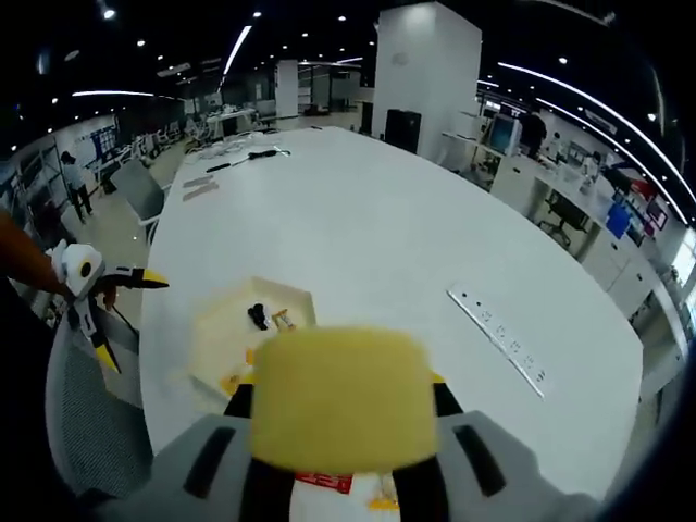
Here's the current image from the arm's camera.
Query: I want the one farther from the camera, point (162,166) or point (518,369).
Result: point (162,166)
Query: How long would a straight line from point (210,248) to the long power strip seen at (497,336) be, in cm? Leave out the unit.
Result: 62.8
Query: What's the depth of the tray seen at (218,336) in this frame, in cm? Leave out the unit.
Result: 31.0
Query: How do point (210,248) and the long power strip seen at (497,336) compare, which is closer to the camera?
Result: long power strip seen at (497,336)
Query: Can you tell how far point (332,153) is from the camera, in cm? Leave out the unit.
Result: 100.8
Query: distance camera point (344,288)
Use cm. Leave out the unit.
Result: 40.6
